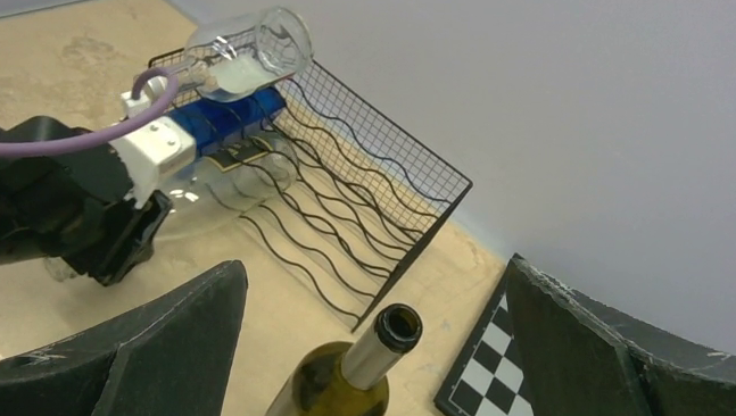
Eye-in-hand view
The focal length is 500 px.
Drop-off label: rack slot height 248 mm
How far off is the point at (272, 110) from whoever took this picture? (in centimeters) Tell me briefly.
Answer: 72.1cm from the camera.
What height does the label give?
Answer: 248 mm
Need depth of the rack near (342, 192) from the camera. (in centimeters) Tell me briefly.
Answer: Depth: 75.1cm.
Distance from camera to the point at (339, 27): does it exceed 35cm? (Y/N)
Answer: Y
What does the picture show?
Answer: Open gripper jaws frame a green glass bottle on a tan surface, with a wire rack holding other items and a checkered board nearby.
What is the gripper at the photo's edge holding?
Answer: Nothing, its jaws look open
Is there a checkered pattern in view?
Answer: Yes, there is a black and white checkered board.
